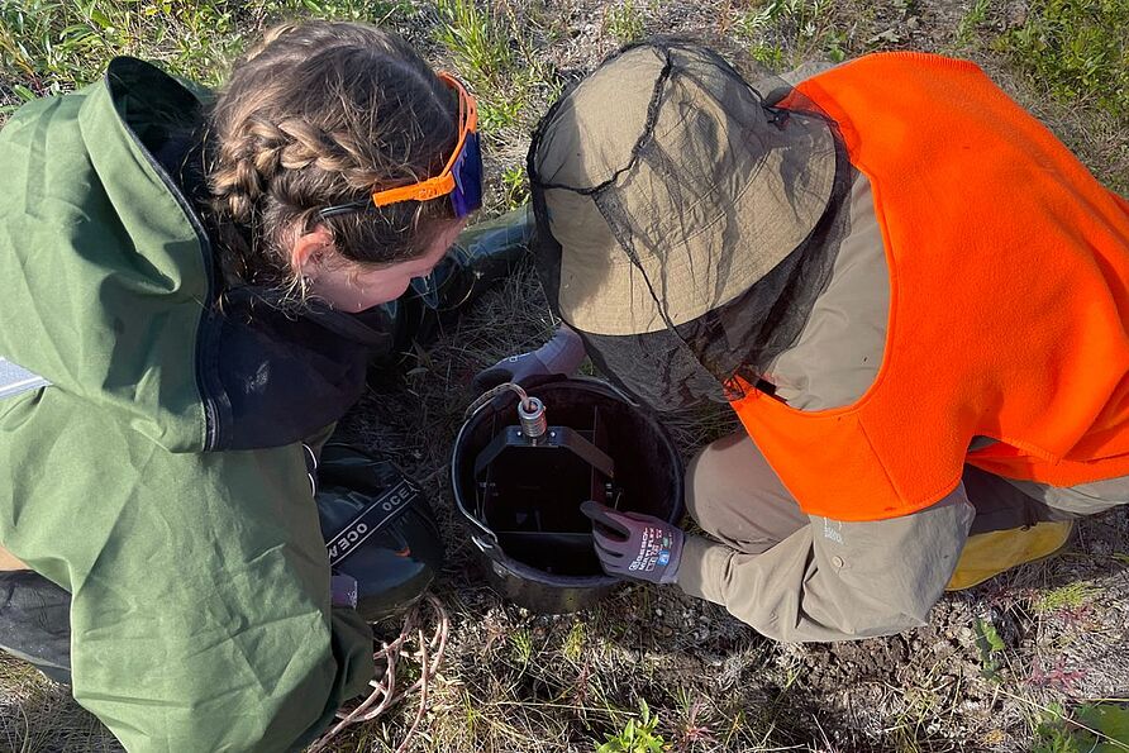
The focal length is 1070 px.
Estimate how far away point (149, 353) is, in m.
0.986
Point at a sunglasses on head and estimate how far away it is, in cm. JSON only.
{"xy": [451, 175], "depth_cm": 104.6}
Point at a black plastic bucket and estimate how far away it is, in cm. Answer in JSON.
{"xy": [557, 487], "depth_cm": 161.6}
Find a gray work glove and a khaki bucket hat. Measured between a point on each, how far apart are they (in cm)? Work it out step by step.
Gray work glove: at (536, 362), depth ~ 160.0 cm
Khaki bucket hat: at (672, 189), depth ~ 96.5 cm
Gap across the image ~ 20.4 cm
Depth gap = 160.0 - 96.5 = 63.5 cm
Total distance = sqrt(gap across the image**2 + depth gap**2) = sqrt(20.4**2 + 63.5**2) = 66.7 cm
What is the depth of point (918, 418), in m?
1.036
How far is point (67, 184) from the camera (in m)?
0.964
